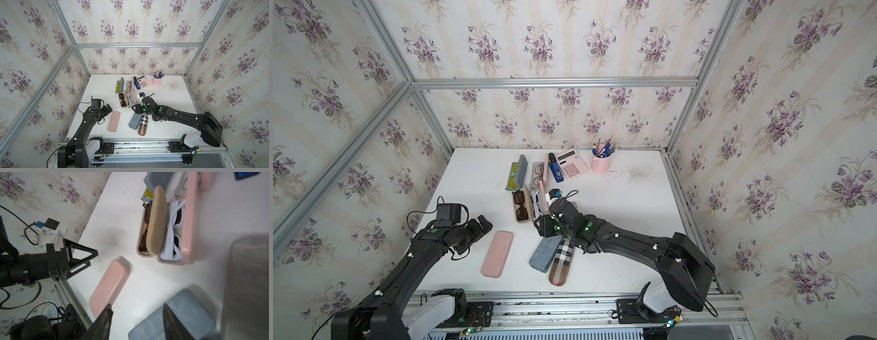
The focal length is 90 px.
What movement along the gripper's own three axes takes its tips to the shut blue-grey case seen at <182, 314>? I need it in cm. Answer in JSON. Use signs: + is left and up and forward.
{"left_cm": -8.2, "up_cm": -7.1, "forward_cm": 4.2}
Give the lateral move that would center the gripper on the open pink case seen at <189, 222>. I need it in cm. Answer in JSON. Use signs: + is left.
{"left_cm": -8.9}
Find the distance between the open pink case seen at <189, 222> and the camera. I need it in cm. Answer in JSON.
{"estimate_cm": 15.5}
